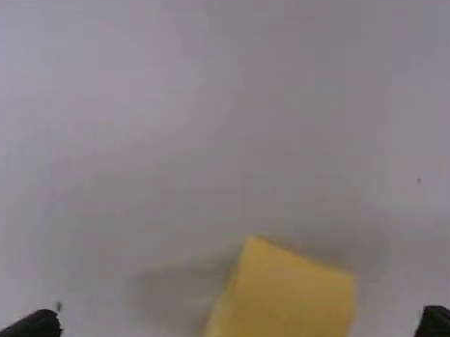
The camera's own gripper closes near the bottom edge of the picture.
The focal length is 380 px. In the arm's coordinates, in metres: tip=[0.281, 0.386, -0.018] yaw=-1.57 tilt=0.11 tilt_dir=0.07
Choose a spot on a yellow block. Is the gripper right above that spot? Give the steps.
Yellow block: at (290, 302)
Going straight down, the gripper lands at: (241, 329)
Error right in the image: about 0.012 m
Error up in the image: about 0.008 m
Image right, in the arm's axes = (cos(yaw), sin(yaw)) = (cos(-1.57), sin(-1.57)) = (0.001, -1.000)
Image up, in the arm's axes = (-sin(yaw), cos(yaw)) = (1.000, 0.001)
Move = error right * image right + error up * image up = 0.012 * (0.001, -1.000) + 0.008 * (1.000, 0.001) = (0.008, -0.012) m
Target = tip + move = (0.281, 0.386) + (0.008, -0.012) = (0.289, 0.374) m
Distance to move = sqrt(0.008^2 + (-0.012)^2) = 0.014 m
Lined up (within 0.02 m)? 0.014 < 0.02, so yes
